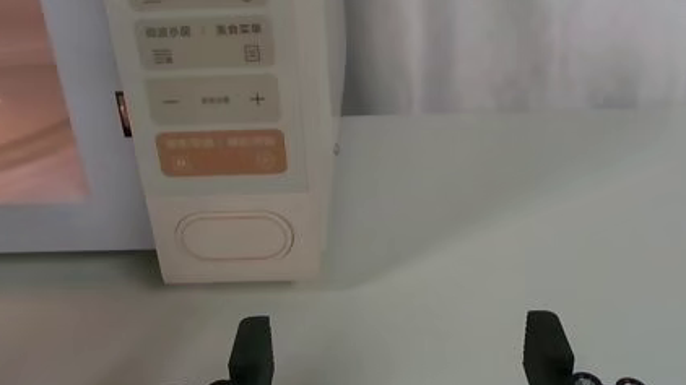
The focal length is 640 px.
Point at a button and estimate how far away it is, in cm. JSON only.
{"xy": [233, 237], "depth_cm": 31.1}
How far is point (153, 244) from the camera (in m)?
0.335
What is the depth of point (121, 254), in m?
0.366
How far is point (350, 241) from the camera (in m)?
0.376
